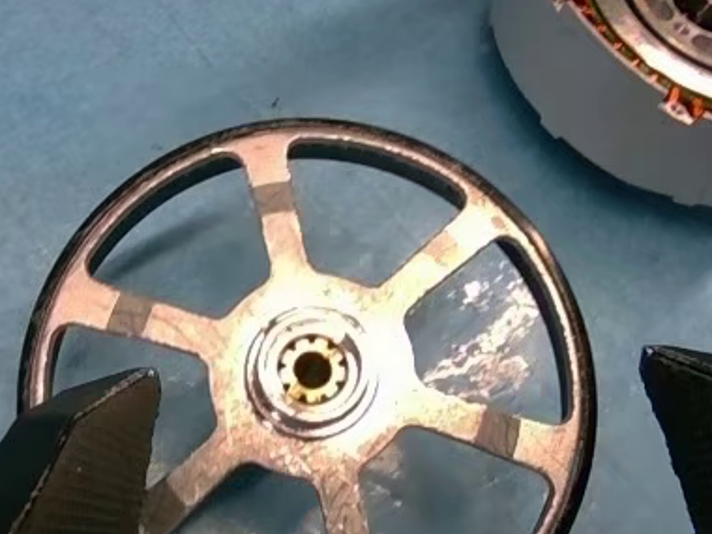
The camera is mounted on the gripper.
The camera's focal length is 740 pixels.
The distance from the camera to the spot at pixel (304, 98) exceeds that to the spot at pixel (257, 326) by 6.0 cm.
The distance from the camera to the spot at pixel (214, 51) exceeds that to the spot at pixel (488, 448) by 5.8 cm.
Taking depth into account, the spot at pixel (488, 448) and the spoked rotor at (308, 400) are 2.8 cm apart.
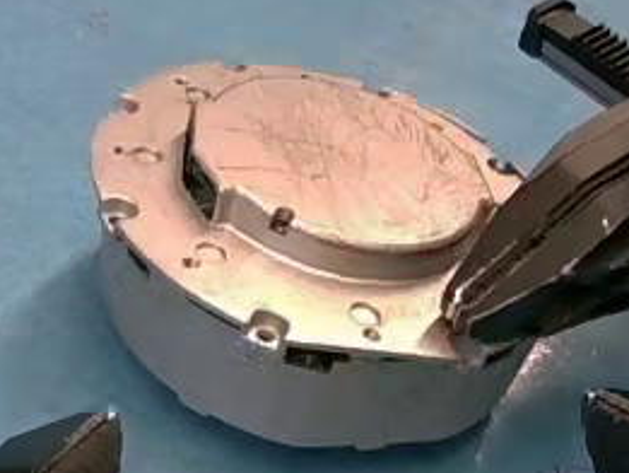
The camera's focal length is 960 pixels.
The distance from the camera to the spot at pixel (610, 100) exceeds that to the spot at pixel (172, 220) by 4.5 cm.
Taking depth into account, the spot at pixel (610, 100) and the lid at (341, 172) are 7.1 cm apart.
